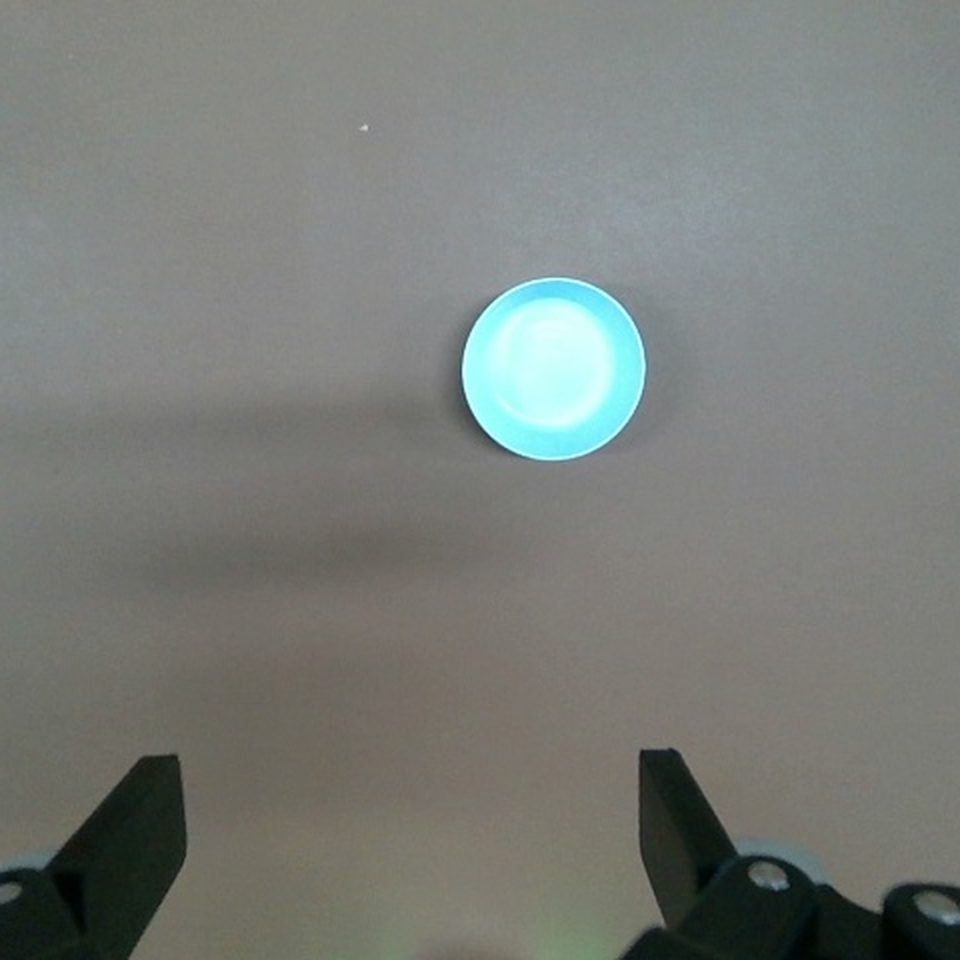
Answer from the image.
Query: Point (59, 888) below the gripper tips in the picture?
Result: yes
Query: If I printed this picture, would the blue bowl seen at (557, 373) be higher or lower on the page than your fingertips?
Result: higher
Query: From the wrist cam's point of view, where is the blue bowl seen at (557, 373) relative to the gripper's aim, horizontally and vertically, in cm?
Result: right 8.1 cm, up 9.2 cm
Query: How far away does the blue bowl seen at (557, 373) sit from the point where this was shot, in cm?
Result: 54.5 cm
